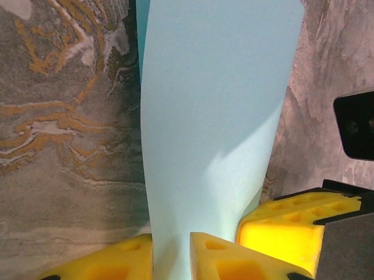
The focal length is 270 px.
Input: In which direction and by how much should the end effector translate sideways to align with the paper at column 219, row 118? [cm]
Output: Looks like 2.1 cm right.
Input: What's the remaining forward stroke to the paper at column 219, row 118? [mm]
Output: Close to 43 mm.
